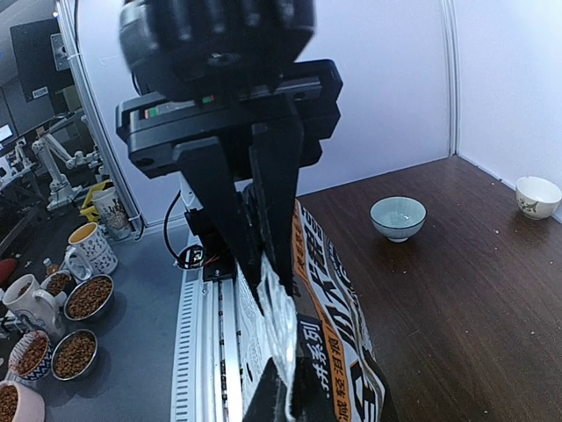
Q: Give the 3D distance separating the spot at pixel (493, 243) and the spot at pixel (273, 90).
A: 57.2 centimetres
Q: Estimate the true distance between the spot at pixel (463, 179) and the spot at pixel (392, 74).
A: 35.1 centimetres
Q: What is the distance between the camera and the spot at pixel (273, 90)?
A: 11.9 centimetres
Q: Now determine: the spot at pixel (89, 201) or the spot at pixel (60, 279), which is farther from the camera?
A: The spot at pixel (89, 201)
Q: For this image, is the camera closer to the spot at pixel (150, 305) or not, when compared with the spot at pixel (463, 179)?
A: Yep
Q: Which of these two is further from the camera: the spot at pixel (493, 243), the spot at pixel (392, 74)?
A: The spot at pixel (392, 74)
Q: How far do you reckon the spot at pixel (89, 201) is from the spot at pixel (60, 279)?
A: 45.0 centimetres
